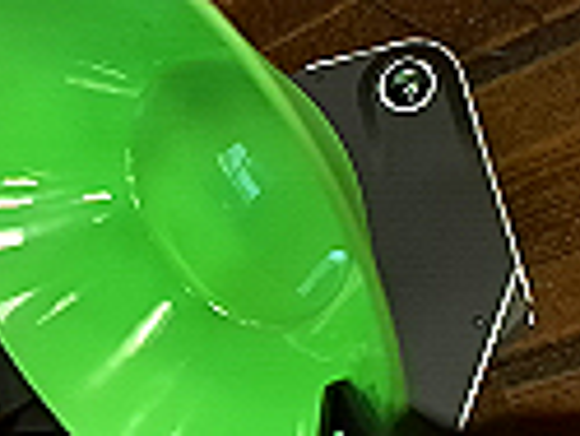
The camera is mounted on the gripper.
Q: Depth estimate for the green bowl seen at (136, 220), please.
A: 19.2 centimetres.
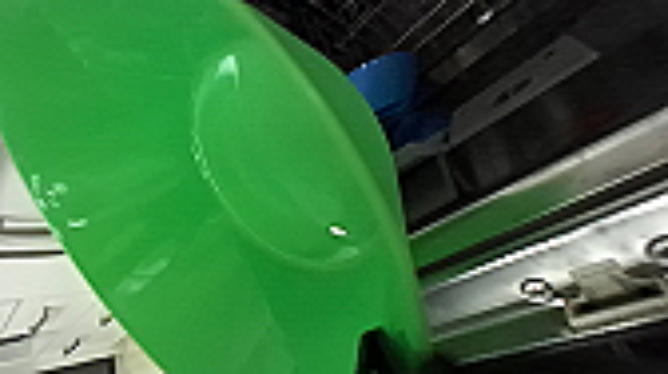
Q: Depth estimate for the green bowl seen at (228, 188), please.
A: 20.3 centimetres.
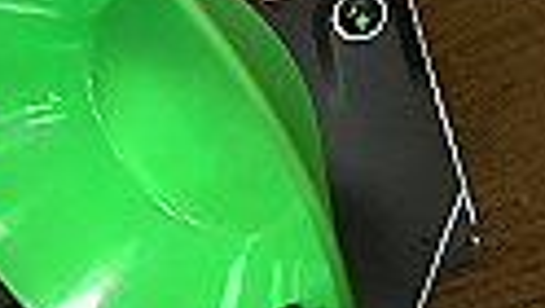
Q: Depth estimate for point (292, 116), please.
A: 10.3 centimetres.
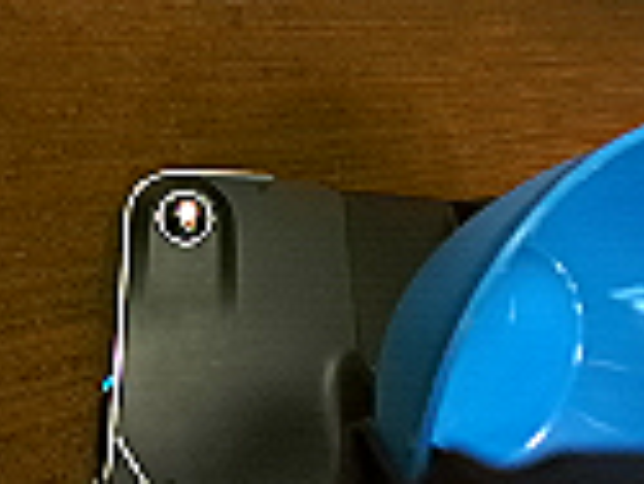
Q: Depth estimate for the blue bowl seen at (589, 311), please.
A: 18.9 centimetres.
